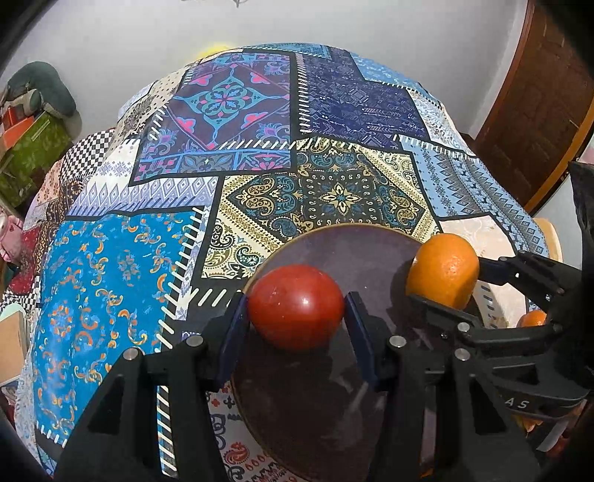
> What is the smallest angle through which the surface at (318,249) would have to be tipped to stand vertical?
85 deg
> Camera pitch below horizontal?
59 deg
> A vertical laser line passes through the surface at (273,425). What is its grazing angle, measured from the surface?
59 deg
